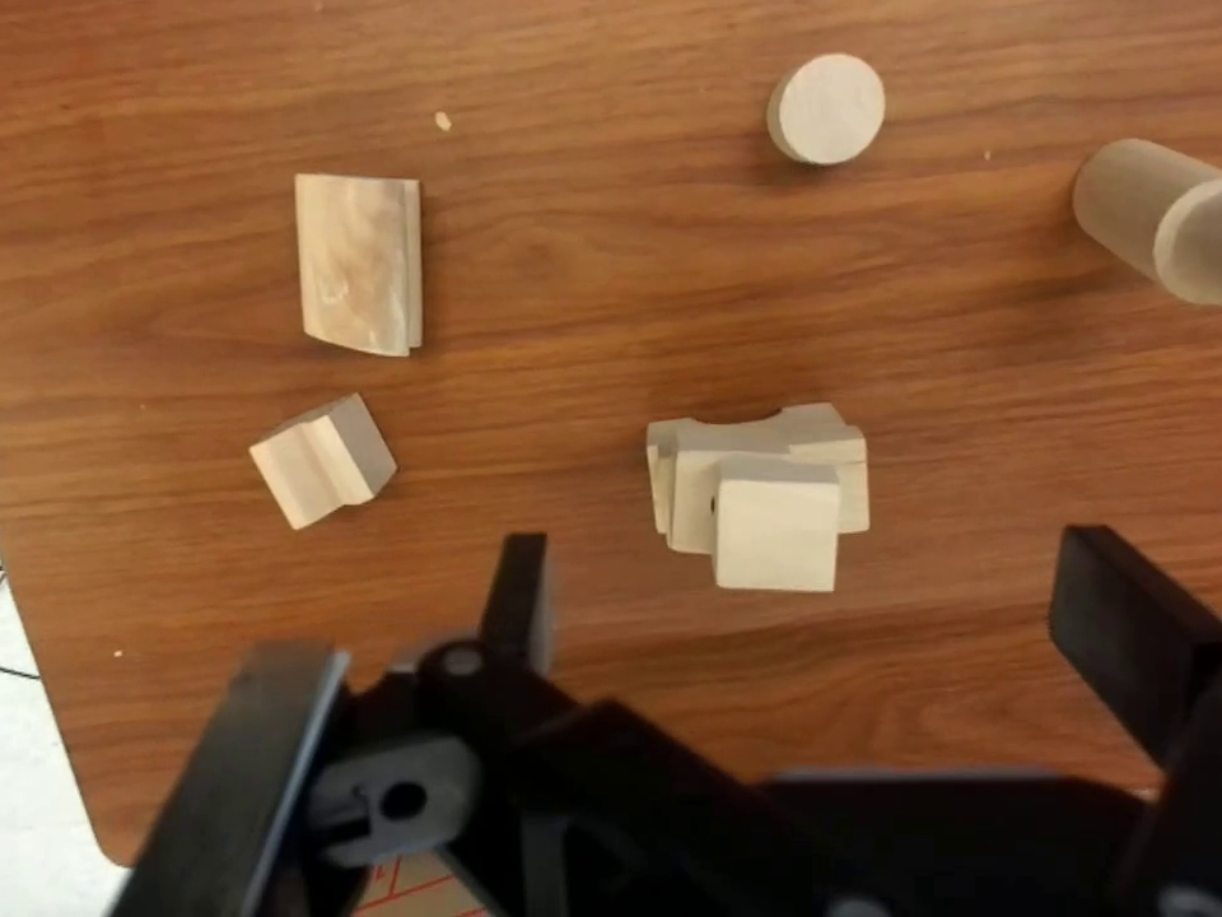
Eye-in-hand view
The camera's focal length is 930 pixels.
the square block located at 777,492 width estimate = 30 mm
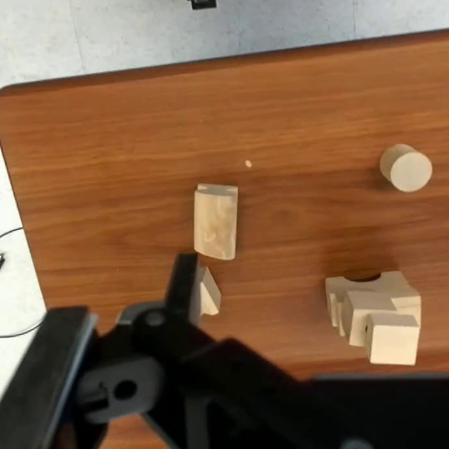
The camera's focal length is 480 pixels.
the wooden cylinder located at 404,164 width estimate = 38 mm
